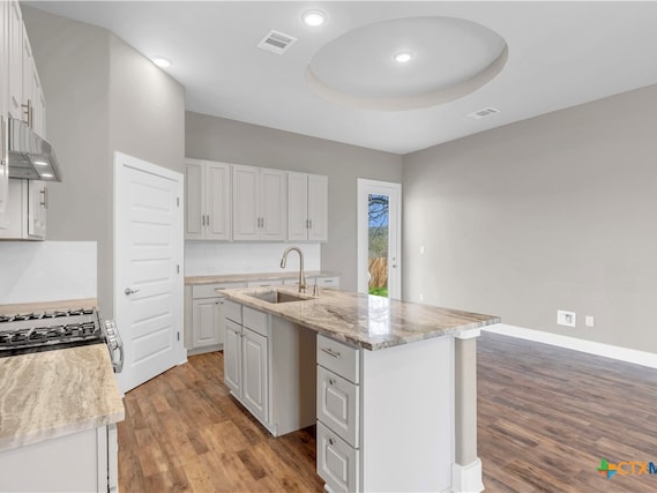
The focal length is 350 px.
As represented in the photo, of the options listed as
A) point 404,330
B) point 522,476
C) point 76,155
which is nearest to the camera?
point 404,330

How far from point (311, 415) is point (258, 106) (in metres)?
3.56

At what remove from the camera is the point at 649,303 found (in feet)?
12.3

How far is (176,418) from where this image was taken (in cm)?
257

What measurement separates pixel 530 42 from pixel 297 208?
3.25m

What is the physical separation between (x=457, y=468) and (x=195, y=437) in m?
1.63

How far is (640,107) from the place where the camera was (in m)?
3.82

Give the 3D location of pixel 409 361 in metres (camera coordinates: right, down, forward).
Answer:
(0.39, 0.55, 1.69)

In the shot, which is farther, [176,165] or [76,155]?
[176,165]

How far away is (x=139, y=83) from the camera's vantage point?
3.10 meters

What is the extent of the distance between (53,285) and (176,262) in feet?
3.86

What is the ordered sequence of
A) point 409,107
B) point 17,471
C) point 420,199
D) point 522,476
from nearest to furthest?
point 17,471 < point 522,476 < point 409,107 < point 420,199

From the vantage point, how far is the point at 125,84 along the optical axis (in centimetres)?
294

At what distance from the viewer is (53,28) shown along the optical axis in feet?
8.50

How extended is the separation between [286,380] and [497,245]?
4.03 meters

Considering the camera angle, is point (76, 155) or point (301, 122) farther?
point (301, 122)

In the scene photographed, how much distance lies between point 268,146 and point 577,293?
4498 millimetres

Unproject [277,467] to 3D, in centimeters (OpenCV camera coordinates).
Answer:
(-29, 126, 202)

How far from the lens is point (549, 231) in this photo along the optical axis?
4569 millimetres

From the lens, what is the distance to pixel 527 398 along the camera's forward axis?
296cm

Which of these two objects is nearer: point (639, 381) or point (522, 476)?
point (522, 476)

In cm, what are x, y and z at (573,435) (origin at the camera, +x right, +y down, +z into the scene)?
(165, 128, 239)

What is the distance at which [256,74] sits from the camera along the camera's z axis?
3.52 metres
